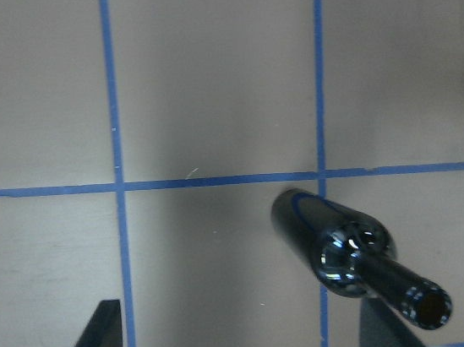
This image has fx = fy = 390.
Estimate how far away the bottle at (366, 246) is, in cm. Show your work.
Physical size ≈ 6.7 cm
Opposite edges: (347, 295), (377, 220)
Apparent size = sqrt((377 - 347)^2 + (295 - 220)^2) = 81 px
Distance from the camera = focal length * physical size / apparent size = 390 * 6.7 / 81 = 32.3 cm
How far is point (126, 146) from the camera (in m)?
0.45
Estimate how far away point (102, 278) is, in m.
0.46
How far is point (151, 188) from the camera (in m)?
0.46
